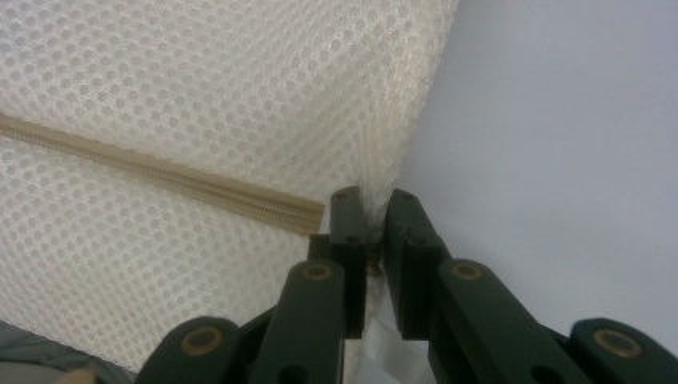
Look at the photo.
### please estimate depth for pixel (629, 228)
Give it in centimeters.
about 14.6 cm

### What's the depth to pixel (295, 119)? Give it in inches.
about 4.8 in

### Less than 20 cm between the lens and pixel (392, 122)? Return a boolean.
true

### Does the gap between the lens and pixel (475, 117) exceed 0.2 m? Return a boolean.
false

